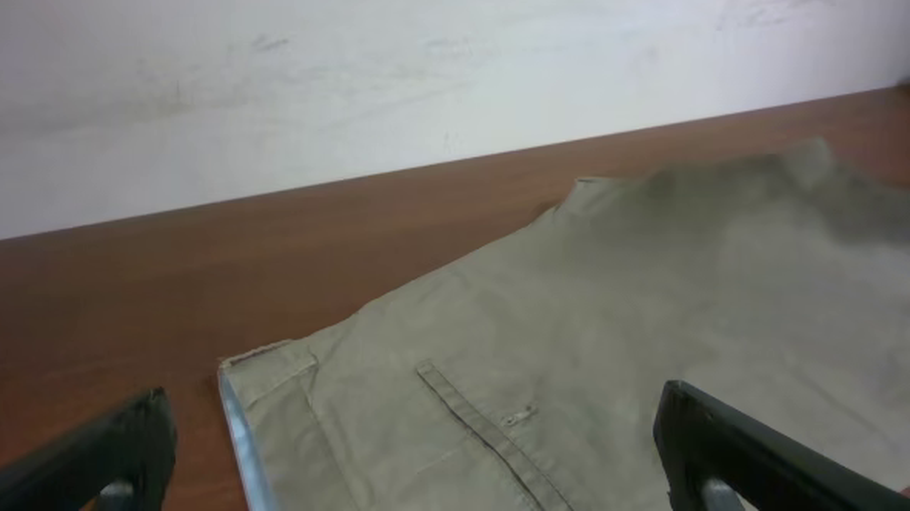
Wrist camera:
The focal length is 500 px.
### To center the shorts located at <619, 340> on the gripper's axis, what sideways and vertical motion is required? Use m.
0.137 to the right and 0.142 down

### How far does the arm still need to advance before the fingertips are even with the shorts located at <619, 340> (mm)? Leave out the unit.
203

